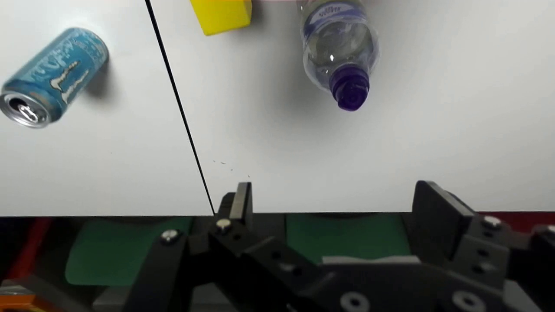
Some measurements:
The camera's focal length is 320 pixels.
Q1. Camera-to-bottle at (340, 43) range (cm)? Leave out the unit.
A1. 26.4

Q2. camera to the spot at (119, 70) distance pls
I need it in cm. Leave out the unit.
A2. 51.8

Q3. How far is the spot at (341, 17) from me, looking through this camera (cm)? Leave out the unit.
A3. 26.8

Q4. How far does the camera sit from the spot at (492, 30) (cm)? Leave out the unit.
A4. 47.2

Q5. Say whether the spot at (215, 115) sits closer to the lens than the spot at (285, 40) does. Answer yes or no.
A5. no

Q6. Check: the spot at (455, 138) nearer than 80cm to camera? Answer yes or no.
A6. yes

Q7. I'm wondering how far the bottle at (340, 43) is from the spot at (80, 78). I need it in cm. Leave out the unit.
A7. 35.7

Q8. Please estimate how far the spot at (492, 30) lies from the spot at (215, 115). I need it in cm. Leave out the unit.
A8. 46.3

